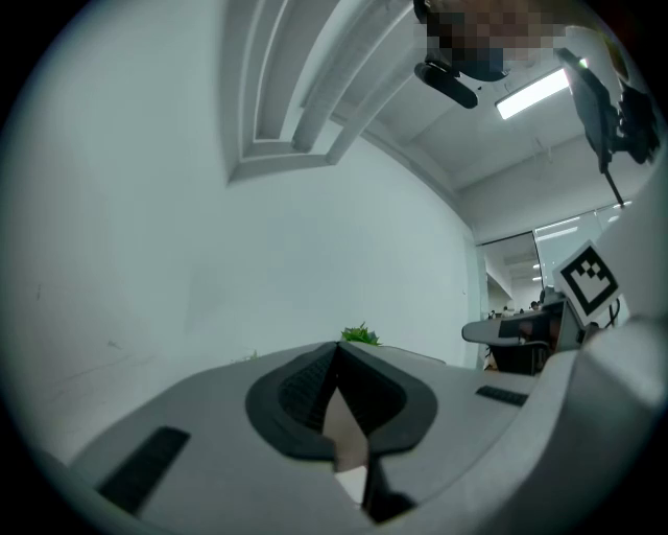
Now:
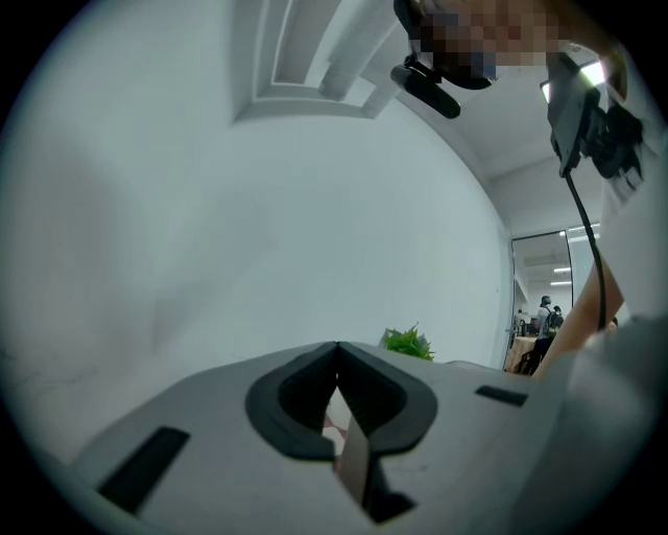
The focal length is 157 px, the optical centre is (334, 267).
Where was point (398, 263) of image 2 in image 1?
[352, 279]
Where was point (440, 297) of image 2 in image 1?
[394, 302]
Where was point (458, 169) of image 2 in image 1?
[417, 192]
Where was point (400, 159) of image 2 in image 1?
[356, 197]
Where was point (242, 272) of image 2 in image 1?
[244, 291]
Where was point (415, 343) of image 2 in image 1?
[366, 337]
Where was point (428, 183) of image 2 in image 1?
[382, 212]
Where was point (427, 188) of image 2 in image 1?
[380, 217]
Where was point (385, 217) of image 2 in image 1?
[341, 247]
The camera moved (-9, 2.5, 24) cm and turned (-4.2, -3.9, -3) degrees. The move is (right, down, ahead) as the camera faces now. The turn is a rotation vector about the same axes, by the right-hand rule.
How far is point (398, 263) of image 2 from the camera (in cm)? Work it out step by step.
Same point in image 1: (352, 279)
Lens distortion: small
Corrected for the turn = (352, 279) rotated by (4.2, 3.9, 3) degrees = (362, 269)
Disparity in x = 362 - 398 = -36 px
Pixels from centre = 362 - 334 = 28 px
Depth = (focal length · move right - pixels from centre · move ahead) / disparity = (157 · (-9) - 28 · 24) / (-36) = (-1413 - 672) / (-36) = -2085 / (-36) = 57.9 cm
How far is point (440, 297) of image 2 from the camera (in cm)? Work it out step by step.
Same point in image 1: (394, 302)
Lens distortion: too large to triangulate
Depth by eye ≈ 67.4 cm
